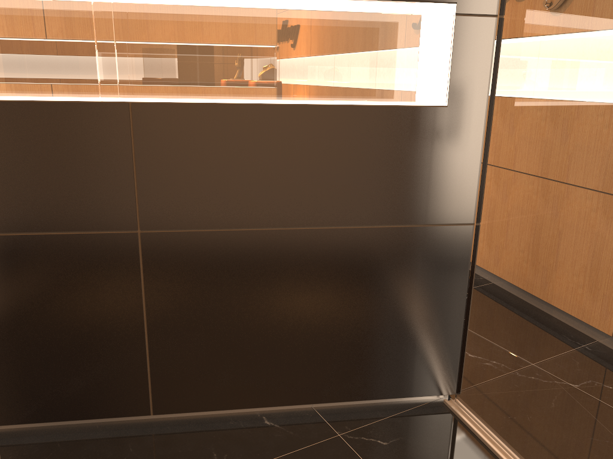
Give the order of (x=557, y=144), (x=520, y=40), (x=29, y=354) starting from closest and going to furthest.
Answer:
(x=557, y=144)
(x=520, y=40)
(x=29, y=354)

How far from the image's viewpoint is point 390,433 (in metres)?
2.42

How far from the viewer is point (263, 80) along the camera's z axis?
2096 millimetres

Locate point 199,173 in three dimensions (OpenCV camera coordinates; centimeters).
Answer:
(-44, -23, 216)

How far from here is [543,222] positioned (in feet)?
6.54

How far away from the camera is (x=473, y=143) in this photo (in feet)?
7.51

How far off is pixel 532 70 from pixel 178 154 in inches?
55.0

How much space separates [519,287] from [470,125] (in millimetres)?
708

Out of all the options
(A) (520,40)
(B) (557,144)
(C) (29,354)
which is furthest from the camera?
(C) (29,354)

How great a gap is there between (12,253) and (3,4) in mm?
937

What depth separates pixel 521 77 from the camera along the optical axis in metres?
2.04

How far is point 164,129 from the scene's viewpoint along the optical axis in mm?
2088

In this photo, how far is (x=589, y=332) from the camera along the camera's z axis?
182 centimetres

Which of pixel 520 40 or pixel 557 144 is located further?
pixel 520 40

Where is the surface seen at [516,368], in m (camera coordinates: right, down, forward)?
(0.87, 0.57, 2.19)

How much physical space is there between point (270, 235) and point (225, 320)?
0.44 metres

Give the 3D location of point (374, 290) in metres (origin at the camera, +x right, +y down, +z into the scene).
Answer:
(0.31, 0.28, 2.41)

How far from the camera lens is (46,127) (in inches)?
79.7

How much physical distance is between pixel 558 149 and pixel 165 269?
1.60 m

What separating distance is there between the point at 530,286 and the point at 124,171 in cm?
166

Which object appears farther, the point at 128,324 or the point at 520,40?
the point at 128,324

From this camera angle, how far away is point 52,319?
223 centimetres

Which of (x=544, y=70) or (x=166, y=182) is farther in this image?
(x=166, y=182)
